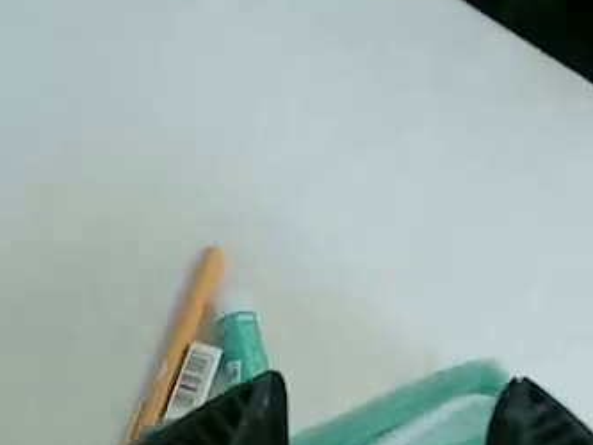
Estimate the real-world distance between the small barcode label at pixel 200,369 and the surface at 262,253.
7.2 cm.
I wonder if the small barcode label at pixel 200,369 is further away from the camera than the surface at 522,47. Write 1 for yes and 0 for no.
0
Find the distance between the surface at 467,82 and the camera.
46.6 cm.
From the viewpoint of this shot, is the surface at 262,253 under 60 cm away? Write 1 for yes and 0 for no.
1
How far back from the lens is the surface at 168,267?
39.9 cm.
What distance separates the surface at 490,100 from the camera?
46.2 cm.
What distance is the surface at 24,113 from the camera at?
43.1 cm.
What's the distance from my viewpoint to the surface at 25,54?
44.9 cm.
